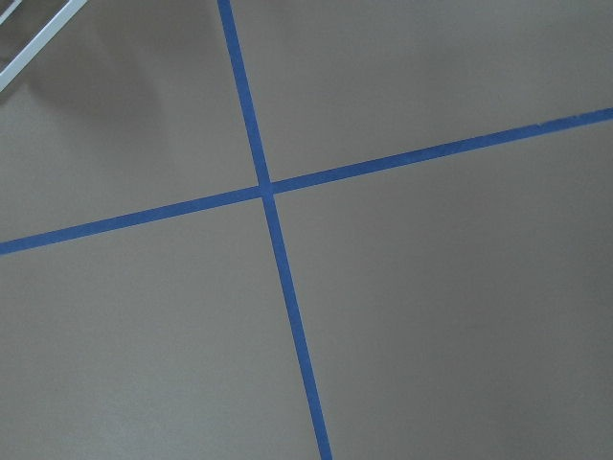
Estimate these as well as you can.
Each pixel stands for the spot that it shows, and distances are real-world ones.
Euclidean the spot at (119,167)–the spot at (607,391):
46 centimeters
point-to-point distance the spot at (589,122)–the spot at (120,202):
40 centimeters
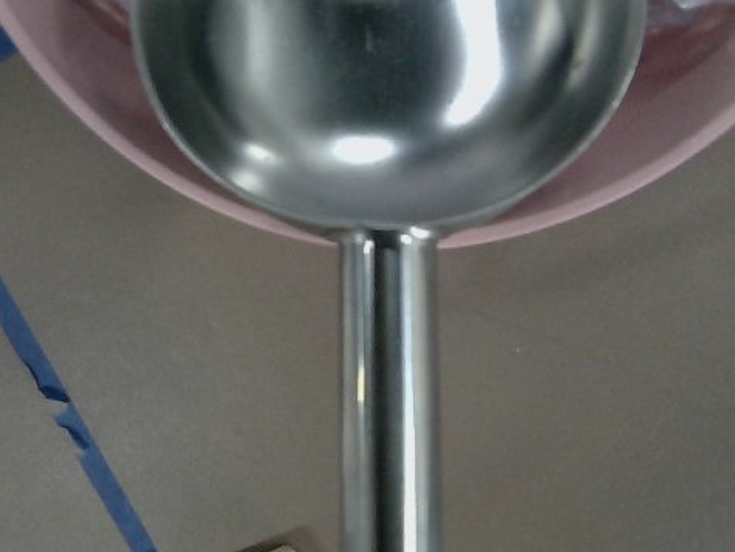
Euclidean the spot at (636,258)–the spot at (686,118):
11 centimeters
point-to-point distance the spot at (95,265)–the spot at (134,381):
5 centimeters
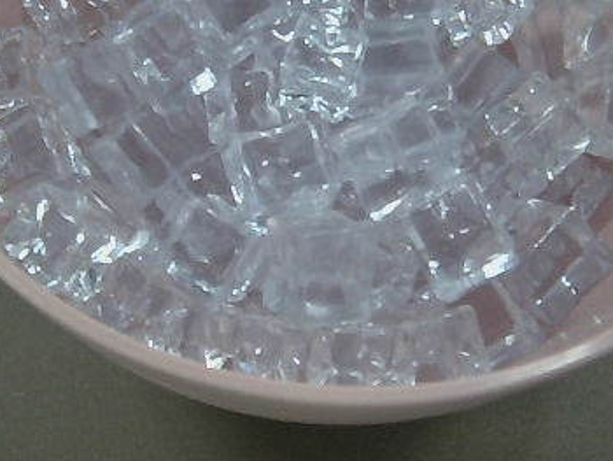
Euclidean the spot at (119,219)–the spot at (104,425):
8 centimeters
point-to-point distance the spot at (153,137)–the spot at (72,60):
3 centimeters
